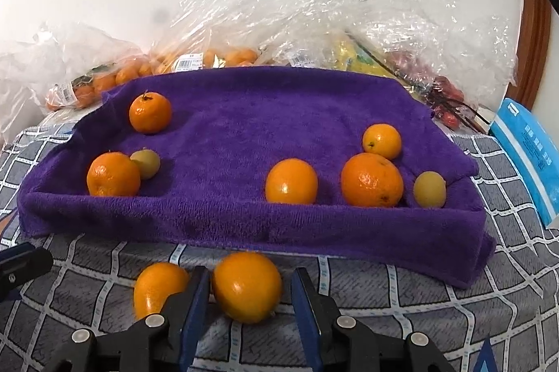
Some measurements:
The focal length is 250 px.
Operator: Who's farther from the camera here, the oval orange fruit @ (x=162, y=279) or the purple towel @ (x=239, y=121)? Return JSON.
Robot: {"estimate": "purple towel"}
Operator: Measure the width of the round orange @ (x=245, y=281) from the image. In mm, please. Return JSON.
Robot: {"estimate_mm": 31}
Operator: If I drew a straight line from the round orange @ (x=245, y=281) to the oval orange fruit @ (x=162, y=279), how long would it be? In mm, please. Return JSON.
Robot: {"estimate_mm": 39}
